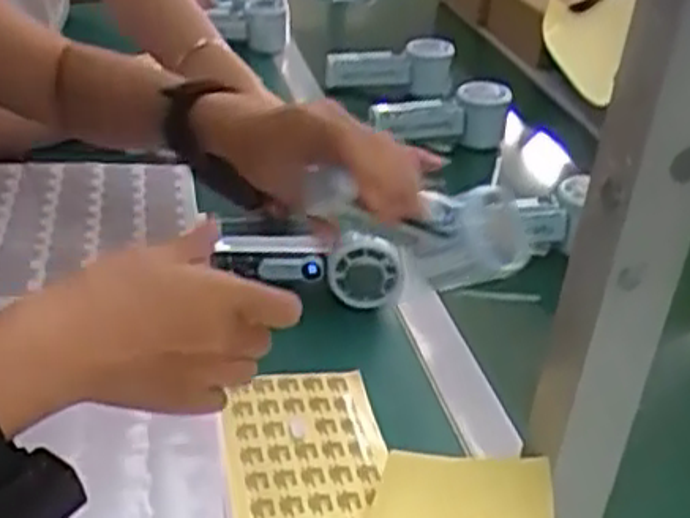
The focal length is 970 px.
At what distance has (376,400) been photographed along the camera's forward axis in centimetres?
81.7

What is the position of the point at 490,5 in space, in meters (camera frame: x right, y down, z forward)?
(0.214, -0.373, 1.444)

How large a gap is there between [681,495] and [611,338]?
556 millimetres

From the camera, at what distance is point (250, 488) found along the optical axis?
0.579m

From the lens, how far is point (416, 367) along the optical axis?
796 millimetres

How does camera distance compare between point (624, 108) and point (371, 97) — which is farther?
point (371, 97)

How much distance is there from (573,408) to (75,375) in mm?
247

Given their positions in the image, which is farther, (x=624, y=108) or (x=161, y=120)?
(x=161, y=120)

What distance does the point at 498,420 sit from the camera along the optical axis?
777mm

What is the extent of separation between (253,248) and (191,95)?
0.167 metres

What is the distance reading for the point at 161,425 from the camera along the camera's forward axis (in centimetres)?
56.4

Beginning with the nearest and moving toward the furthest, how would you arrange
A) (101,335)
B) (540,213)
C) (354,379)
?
1. (101,335)
2. (354,379)
3. (540,213)

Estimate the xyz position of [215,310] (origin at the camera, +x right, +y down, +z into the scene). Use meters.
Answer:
(-0.066, 0.026, 0.497)

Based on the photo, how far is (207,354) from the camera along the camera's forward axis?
48.5cm

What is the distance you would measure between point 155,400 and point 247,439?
0.141 meters

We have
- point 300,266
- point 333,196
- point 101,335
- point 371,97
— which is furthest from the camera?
point 371,97

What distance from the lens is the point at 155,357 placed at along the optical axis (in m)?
0.462

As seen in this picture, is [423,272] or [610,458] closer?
[610,458]

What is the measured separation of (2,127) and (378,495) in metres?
0.455

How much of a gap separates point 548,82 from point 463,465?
3.243 feet

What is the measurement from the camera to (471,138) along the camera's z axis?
1072 millimetres

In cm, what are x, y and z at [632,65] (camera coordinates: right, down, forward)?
(12.8, -8.6, 44.0)

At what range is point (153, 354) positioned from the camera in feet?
1.518
